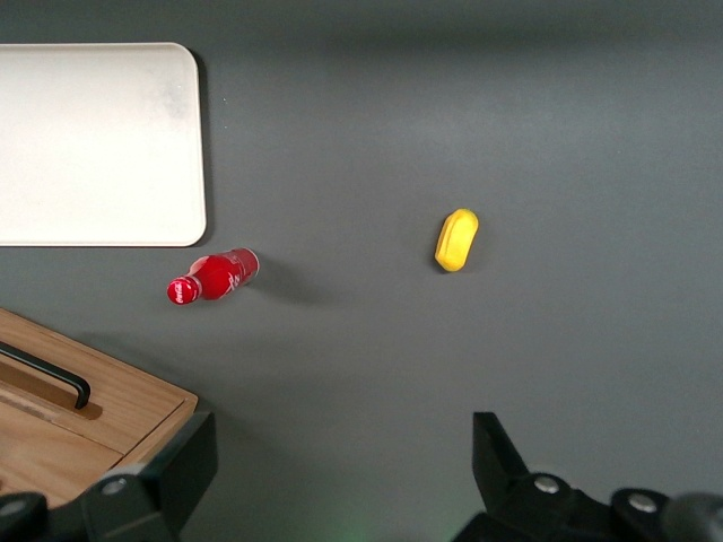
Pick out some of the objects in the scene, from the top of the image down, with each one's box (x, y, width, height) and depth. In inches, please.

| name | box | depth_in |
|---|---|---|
| white tray | [0, 43, 206, 203] | 23.2 |
| red soda bottle | [167, 248, 92, 57] | 18.8 |
| wooden drawer box | [0, 309, 198, 198] | 19.1 |

